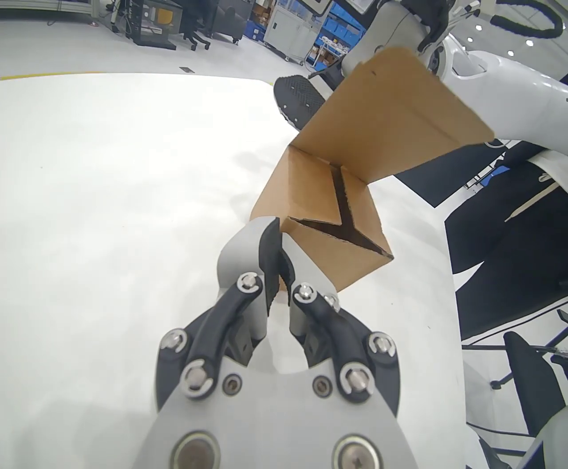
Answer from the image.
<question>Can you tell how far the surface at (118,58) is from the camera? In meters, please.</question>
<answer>1.622 meters</answer>
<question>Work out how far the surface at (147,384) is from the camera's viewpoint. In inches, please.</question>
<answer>4.6 inches</answer>
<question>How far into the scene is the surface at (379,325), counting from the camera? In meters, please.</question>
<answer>0.212 meters</answer>
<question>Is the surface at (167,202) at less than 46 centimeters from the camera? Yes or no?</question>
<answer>yes</answer>
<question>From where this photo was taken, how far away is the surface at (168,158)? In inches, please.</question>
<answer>9.3 inches</answer>
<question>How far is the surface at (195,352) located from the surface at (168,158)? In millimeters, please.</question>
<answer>232 millimeters</answer>
